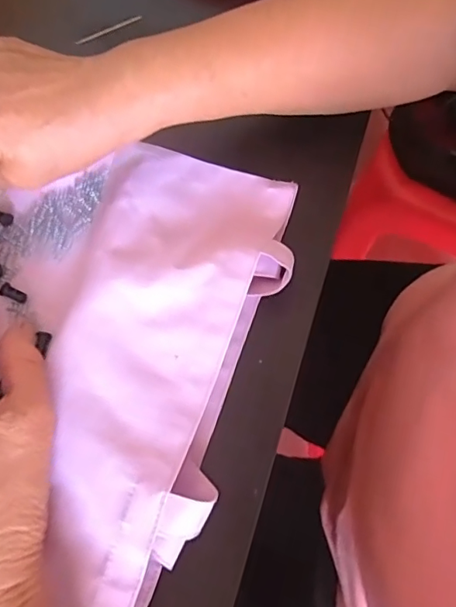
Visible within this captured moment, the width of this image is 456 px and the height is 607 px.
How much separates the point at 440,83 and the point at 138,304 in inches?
8.99

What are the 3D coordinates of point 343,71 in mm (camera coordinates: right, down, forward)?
(67, -134, 280)

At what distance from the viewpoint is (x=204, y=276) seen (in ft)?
0.95

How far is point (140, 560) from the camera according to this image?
248mm

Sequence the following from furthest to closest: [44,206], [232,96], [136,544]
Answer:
[44,206], [232,96], [136,544]

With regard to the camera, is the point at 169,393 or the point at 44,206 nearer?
the point at 169,393

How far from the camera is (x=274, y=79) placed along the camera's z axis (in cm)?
27.4

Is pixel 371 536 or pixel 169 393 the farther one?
pixel 371 536

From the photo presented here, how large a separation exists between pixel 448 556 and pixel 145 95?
26.6 cm

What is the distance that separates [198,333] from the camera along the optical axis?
28.6 cm

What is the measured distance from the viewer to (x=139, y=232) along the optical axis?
1.029 ft

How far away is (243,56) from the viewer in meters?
0.26

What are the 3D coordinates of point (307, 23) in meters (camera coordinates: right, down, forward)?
(0.044, -0.156, 0.267)

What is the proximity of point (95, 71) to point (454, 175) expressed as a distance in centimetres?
51.3

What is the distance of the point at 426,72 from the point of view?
0.29 meters

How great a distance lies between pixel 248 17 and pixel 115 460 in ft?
0.80

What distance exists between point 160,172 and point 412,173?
1.417 ft

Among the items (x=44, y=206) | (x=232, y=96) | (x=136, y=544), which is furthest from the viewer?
(x=44, y=206)

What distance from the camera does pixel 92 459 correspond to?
264 millimetres

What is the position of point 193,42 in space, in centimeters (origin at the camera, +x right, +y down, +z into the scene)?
(-1.9, -14.4, 26.5)

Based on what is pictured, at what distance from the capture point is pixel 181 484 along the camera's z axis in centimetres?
25.9

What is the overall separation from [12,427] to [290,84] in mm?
224

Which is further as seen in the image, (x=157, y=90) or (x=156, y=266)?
(x=156, y=266)
